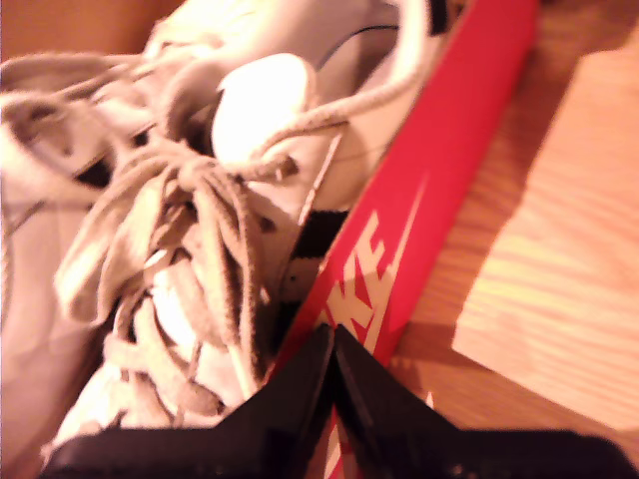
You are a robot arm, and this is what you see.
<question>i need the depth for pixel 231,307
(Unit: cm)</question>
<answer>Roughly 10.9 cm.</answer>
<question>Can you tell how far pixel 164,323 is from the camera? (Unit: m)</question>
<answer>Roughly 0.129 m.</answer>
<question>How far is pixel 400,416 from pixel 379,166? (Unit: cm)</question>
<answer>Roughly 6.8 cm.</answer>
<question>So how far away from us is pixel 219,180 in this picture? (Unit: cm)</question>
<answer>Roughly 11.4 cm.</answer>
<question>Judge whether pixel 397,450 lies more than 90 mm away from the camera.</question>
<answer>No.</answer>
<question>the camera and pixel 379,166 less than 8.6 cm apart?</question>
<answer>No.</answer>
